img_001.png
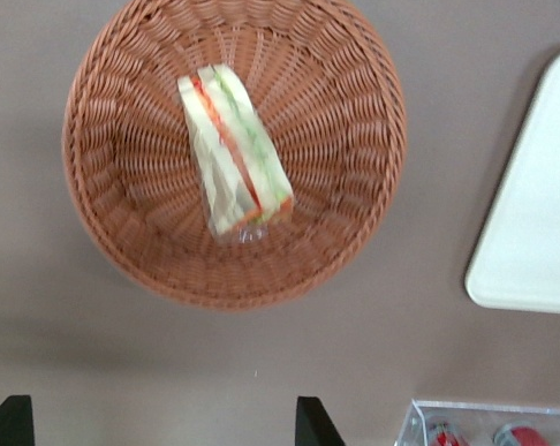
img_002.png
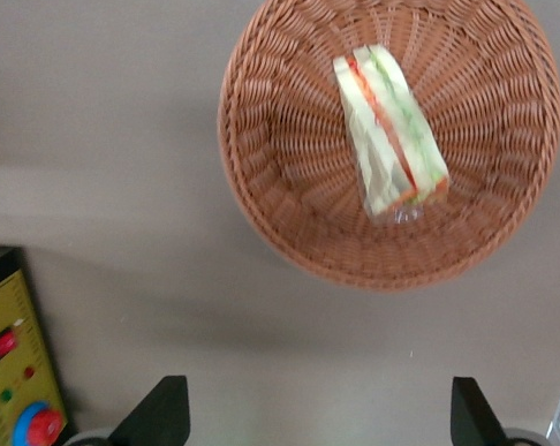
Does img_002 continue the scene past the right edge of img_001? no
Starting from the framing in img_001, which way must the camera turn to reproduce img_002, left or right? left
